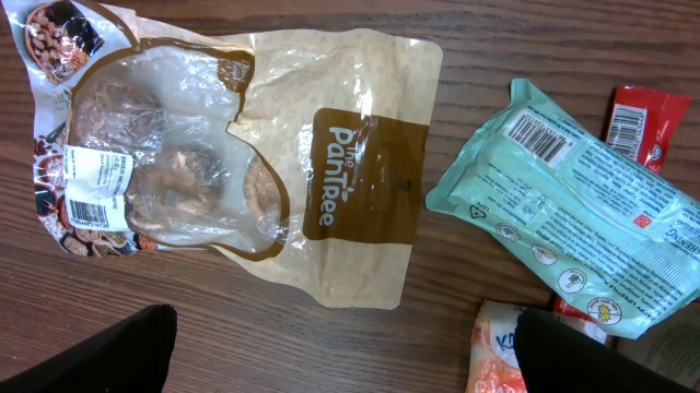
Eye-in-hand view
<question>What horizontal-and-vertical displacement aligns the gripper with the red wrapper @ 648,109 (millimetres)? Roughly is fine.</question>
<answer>Approximately 152 mm to the right and 37 mm up.</answer>
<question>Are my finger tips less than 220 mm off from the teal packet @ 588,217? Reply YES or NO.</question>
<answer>YES.</answer>
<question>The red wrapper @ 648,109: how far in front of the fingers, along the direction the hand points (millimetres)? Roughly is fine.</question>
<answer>109 mm or so.</answer>
